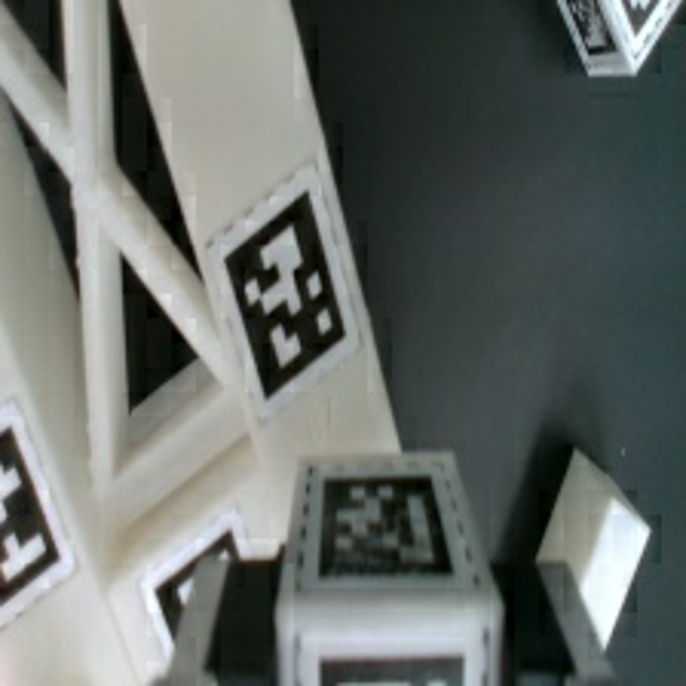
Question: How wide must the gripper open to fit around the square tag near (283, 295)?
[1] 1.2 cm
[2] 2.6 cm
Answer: [2]

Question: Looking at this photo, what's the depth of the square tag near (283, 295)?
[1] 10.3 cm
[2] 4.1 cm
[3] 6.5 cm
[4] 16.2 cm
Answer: [1]

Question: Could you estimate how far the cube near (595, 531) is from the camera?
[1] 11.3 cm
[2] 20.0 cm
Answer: [2]

